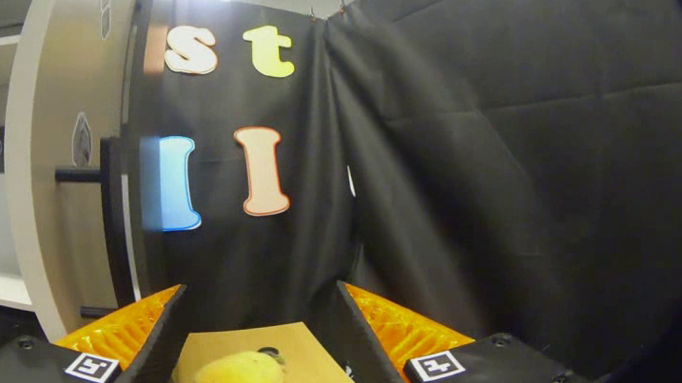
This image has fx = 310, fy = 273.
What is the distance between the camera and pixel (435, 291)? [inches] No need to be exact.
It's about 28 inches away.

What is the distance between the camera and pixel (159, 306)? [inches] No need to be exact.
It's about 4 inches away.

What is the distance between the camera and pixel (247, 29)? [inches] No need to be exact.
It's about 37 inches away.

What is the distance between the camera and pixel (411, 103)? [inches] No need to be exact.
It's about 32 inches away.

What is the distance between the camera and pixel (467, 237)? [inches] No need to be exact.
It's about 26 inches away.

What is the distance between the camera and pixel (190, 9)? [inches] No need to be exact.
It's about 31 inches away.

